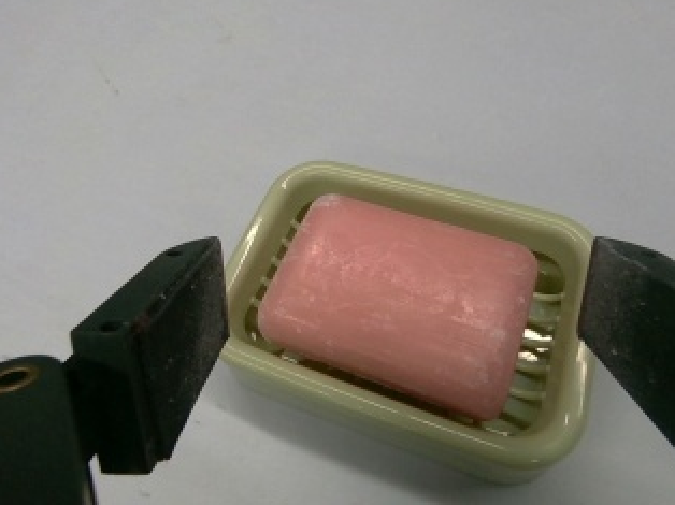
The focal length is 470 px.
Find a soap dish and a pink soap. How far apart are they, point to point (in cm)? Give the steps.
Soap dish: at (415, 426), depth: about 13.0 cm
Pink soap: at (398, 301), depth: about 13.7 cm
Gap in the image plane: about 3.4 cm
Depth gap = 13.7 - 13.0 = 0.7 cm
Straight-line distance = sqrt(gap in the image plane^2 + depth gap^2) = sqrt(3.4^2 + 0.7^2) = 3.5 cm
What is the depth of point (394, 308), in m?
0.136
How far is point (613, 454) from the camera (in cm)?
15.0
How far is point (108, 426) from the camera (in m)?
0.066
